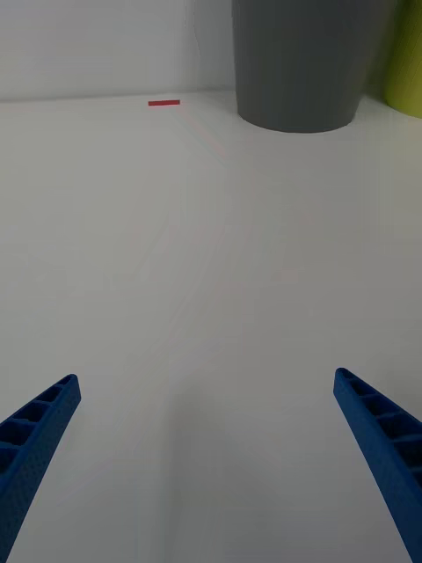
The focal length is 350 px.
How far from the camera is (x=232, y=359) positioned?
0.665 feet

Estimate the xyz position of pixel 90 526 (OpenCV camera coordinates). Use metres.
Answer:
(-0.051, 0.104, 0.147)

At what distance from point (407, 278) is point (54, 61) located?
54.6 cm

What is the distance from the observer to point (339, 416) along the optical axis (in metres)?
0.18

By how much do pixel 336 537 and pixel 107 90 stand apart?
0.60m

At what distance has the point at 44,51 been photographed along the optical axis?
1.599ft

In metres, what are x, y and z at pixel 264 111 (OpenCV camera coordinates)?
(0.067, -0.212, 0.424)

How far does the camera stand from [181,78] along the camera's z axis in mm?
530

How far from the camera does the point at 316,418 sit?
0.582 feet

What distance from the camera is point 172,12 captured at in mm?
472

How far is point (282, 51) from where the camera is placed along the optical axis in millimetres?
364

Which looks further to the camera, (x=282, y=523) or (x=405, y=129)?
(x=405, y=129)

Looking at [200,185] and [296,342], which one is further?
[200,185]

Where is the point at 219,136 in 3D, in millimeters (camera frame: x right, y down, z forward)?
(12, -180, 423)

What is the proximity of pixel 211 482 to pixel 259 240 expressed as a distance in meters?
0.18

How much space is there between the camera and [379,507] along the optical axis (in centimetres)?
14.9

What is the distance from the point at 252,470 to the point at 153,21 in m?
0.56

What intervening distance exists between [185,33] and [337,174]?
1.073ft

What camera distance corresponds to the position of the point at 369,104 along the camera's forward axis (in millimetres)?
500

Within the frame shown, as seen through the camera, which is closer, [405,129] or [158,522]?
[158,522]

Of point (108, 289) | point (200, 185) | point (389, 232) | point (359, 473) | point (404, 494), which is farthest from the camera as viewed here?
point (200, 185)

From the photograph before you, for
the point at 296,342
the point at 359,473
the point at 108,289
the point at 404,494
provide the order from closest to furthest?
the point at 404,494, the point at 359,473, the point at 296,342, the point at 108,289

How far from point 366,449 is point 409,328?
0.14 metres
